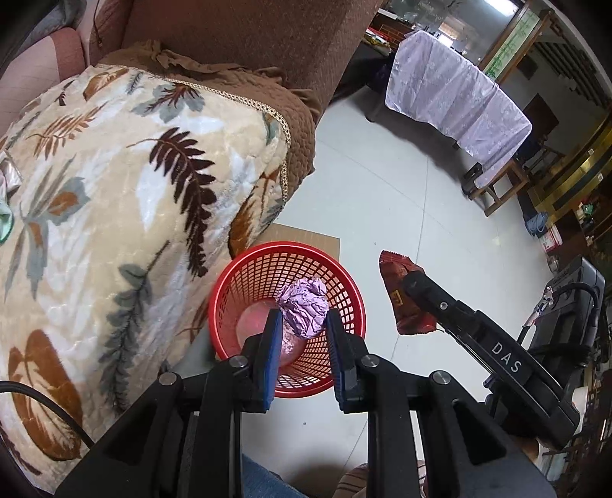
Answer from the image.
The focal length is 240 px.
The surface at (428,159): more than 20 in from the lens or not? Yes.
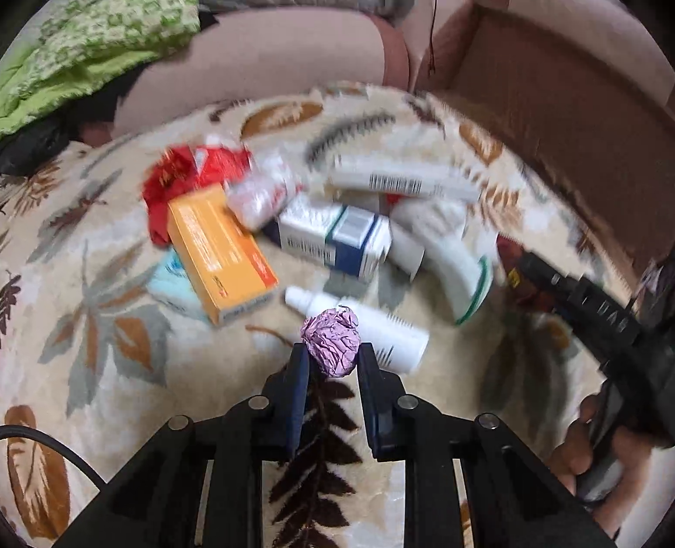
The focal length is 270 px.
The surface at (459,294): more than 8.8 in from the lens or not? No.
